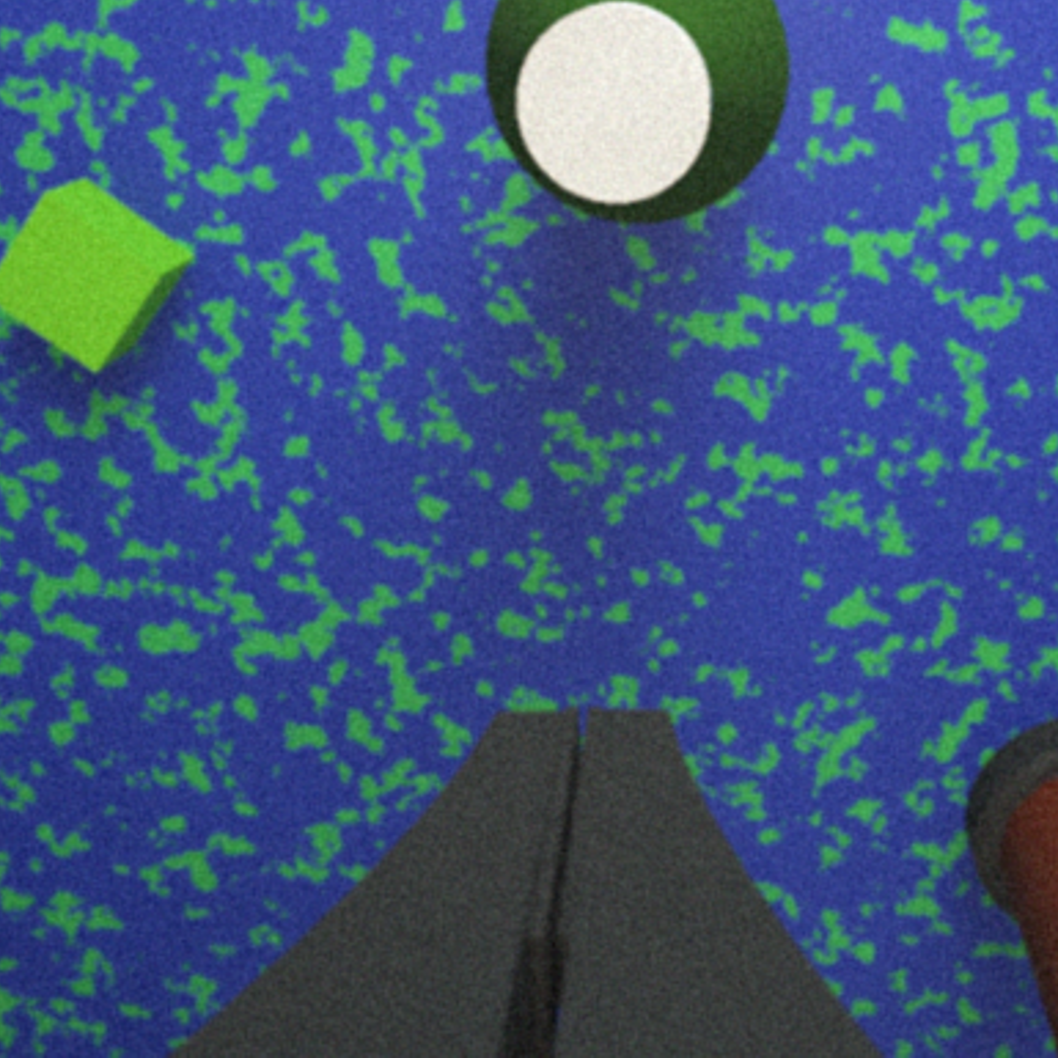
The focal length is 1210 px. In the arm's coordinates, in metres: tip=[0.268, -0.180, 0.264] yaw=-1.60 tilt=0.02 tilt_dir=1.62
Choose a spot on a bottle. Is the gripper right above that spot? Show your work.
Bottle: pixel (636, 70)
Spot straight below the gripper: (678, 200)
Offset right in the image ≈ -0.001 m
Offset up in the image ≈ 0.056 m
Image right, in the arm's axes = (cos(yaw), sin(yaw)) = (cos(-1.60), sin(-1.60)) = (-0.029, -1.000)
Image up, in the arm's axes = (-sin(yaw), cos(yaw)) = (1.000, -0.029)
Move = offset right × image right + offset up × image up = -0.001 × (-0.029, -1.000) + 0.056 × (1.000, -0.029) = (0.056, -0.001) m
Goal = tip + move = (0.268, -0.180) + (0.056, -0.001) = (0.324, -0.181) m
Length of the move = √(0.056² + (-0.001)²) = 0.056 m
Lined up (within 0.02 m)? 0.056 ≥ 0.02, so no
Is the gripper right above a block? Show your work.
Block: pixel (86, 273)
Spot straight below the gripper: (678, 200)
Offset right in the image ≈ -0.182 m
Offset up in the image ≈ -0.018 m
Image right, in the arm's axes = (cos(yaw), sin(yaw)) = (cos(-1.60), sin(-1.60)) = (-0.029, -1.000)
Image up, in the arm's axes = (-sin(yaw), cos(yaw)) = (1.000, -0.029)
Move = offset right × image right + offset up × image up = -0.182 × (-0.029, -1.000) + (-0.018) × (1.000, -0.029) = (-0.013, 0.183) m
Goal = tip + move = (0.268, -0.180) + (-0.013, 0.183) = (0.255, 0.003) m
Length of the move = √((-0.013)² + 0.183²) = 0.183 m
Lined up (within 0.02 m)? 0.183 ≥ 0.02, so no
